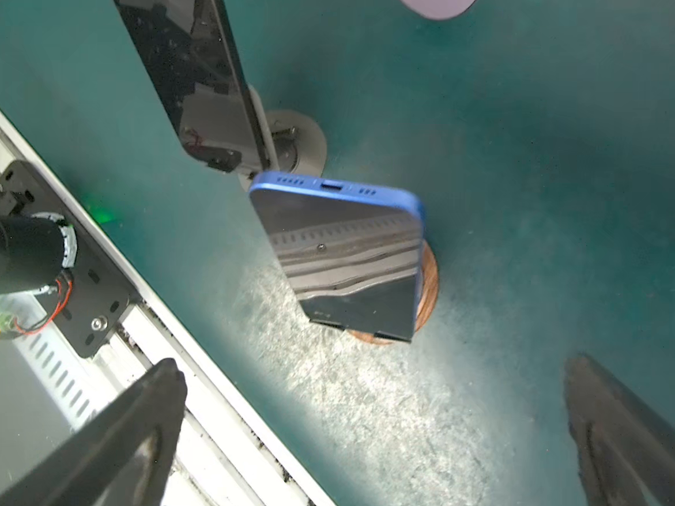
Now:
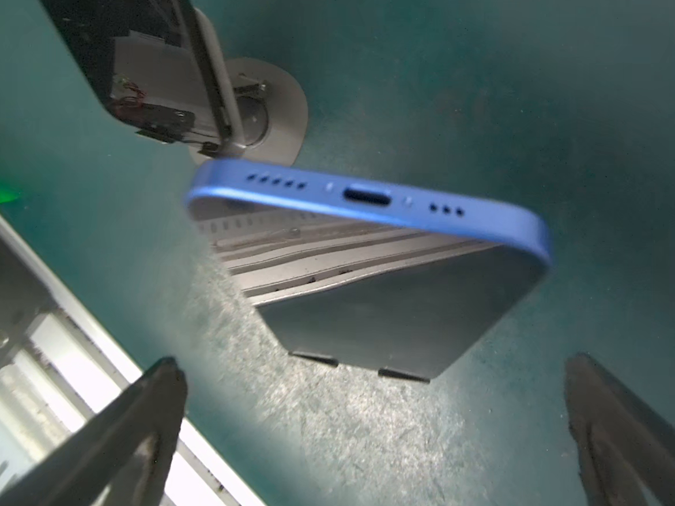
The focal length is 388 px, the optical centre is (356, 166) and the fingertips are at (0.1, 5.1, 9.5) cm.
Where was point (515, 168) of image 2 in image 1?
[487, 186]
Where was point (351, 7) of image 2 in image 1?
[359, 68]
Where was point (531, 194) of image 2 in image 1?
[500, 206]
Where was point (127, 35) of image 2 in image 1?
[193, 92]
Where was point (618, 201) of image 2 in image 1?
[570, 211]
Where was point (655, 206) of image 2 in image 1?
[600, 214]
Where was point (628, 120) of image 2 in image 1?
[577, 146]
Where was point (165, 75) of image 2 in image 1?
[220, 120]
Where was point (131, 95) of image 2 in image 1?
[191, 140]
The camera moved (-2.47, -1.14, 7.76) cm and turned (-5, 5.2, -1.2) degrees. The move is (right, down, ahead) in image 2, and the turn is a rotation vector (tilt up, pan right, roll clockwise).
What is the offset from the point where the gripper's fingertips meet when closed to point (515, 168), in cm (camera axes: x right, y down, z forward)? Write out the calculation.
In image 1: (487, 186)
Lens distortion: small
Corrected for the turn = (487, 186) rotated by (5, -5.2, 1.2) degrees = (449, 154)
Shift in x = 449 − 515 = -66 px
Pixels from centre = 449 − 356 = 93 px
Depth = (focal length × move right − pixels from centre × move ahead) ÷ shift = (388 × (-2.47) − 93 × 7.76) ÷ (-66) = (-958.36 − 721.68) ÷ (-66) = -1680.04 ÷ (-66) = 25.5 cm
Right of the camera = (x − centre x) × depth ÷ focal length = (515 − 356) × 25.5 ÷ 388 = 10.4 cm
Down from the camera = (y − centre y) × depth ÷ focal length = (168 − 166) × 25.5 ÷ 388 = 0.1 cm
Offset = (right, down, depth) − fingertips = (10.4, 0.1, 25.5) − (0.1, 5.1, 9.5) = (10.3, -5.0, 16.0) cm
Would the fingertips close on that exact spot? no
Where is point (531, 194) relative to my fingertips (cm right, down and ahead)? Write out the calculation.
In image 1: (500, 206)
Lens distortion: small
Corrected for the turn = (500, 206) rotated by (5, -5.2, 1.2) degrees = (460, 174)
Shift in x = 460 − 531 = -71 px
Pixels from centre = 460 − 356 = 104 px
Depth = (focal length × move right − pixels from centre × move ahead) ÷ shift = (388 × (-2.47) − 104 × 7.76) ÷ (-71) = (-958.36 − 807.04) ÷ (-71) = -1765.4 ÷ (-71) = 24.9 cm
Right of the camera = (x − centre x) × depth ÷ focal length = (531 − 356) × 24.9 ÷ 388 = 11.2 cm
Down from the camera = (y − centre y) × depth ÷ focal length = (194 − 166) × 24.9 ÷ 388 = 1.8 cm
Offset = (right, down, depth) − fingertips = (11.2, 1.8, 24.9) − (0.1, 5.1, 9.5) = (11.1, -3.3, 15.4) cm
Would the fingertips close on that exact spot? no
